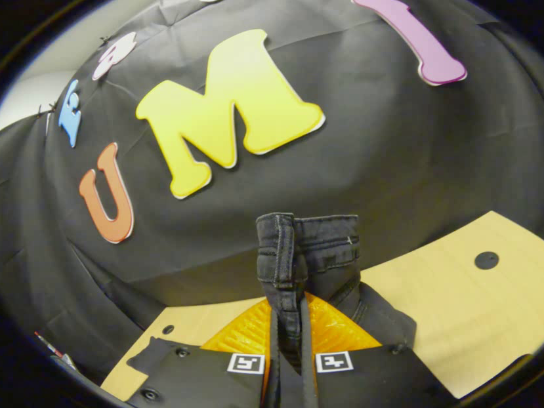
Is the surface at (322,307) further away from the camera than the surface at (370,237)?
No.
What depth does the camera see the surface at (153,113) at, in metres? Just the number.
0.449
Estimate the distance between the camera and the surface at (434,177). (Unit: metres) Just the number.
0.357
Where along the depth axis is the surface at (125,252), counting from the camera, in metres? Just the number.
0.613
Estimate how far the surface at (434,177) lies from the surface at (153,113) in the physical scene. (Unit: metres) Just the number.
0.693
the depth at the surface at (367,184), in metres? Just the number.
0.390
